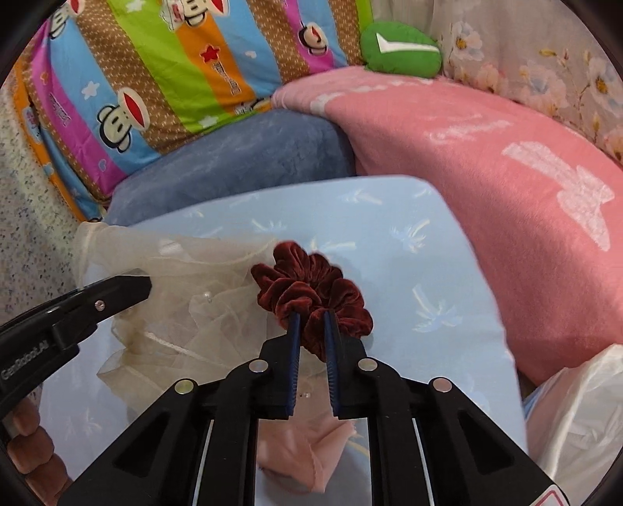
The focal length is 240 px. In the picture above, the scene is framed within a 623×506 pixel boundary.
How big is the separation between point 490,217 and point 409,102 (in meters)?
0.35

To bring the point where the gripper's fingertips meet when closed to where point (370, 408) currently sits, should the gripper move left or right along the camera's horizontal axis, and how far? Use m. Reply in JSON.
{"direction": "right", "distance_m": 0.017}

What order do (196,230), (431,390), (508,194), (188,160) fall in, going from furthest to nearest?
(188,160)
(196,230)
(508,194)
(431,390)

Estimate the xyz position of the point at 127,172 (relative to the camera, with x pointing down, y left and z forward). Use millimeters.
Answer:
(-318, 658, 622)

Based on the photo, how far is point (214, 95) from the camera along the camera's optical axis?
620mm

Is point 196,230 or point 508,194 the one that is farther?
point 196,230

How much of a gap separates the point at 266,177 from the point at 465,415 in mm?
567

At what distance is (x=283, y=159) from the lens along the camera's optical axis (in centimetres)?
53.4

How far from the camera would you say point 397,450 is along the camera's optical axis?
4.2 centimetres

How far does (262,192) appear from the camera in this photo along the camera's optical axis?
343mm

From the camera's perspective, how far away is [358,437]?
131 millimetres

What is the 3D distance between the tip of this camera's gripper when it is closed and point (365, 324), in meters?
0.04

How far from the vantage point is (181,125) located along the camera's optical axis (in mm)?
640

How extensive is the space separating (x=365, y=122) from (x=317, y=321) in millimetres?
446

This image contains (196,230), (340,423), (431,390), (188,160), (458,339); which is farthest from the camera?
(188,160)

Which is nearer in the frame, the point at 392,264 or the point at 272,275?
the point at 272,275

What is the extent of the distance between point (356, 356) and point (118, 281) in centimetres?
11.8

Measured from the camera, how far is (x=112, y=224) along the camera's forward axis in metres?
0.44

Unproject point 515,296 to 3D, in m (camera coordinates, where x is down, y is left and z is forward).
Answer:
(0.046, -0.275, 0.241)

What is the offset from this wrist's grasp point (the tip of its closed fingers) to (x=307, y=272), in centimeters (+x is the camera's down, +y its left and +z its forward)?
(-3.0, 0.5, 2.5)

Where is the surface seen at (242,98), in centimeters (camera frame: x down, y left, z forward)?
(-58.3, 25.3, 69.1)

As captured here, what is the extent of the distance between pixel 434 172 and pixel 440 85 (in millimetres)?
566

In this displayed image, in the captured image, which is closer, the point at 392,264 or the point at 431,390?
the point at 431,390

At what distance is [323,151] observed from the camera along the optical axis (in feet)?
1.85

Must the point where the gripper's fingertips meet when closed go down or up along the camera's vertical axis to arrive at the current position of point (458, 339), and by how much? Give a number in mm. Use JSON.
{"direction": "down", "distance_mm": 25}

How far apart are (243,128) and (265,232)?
0.58 meters

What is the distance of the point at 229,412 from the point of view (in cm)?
5.4
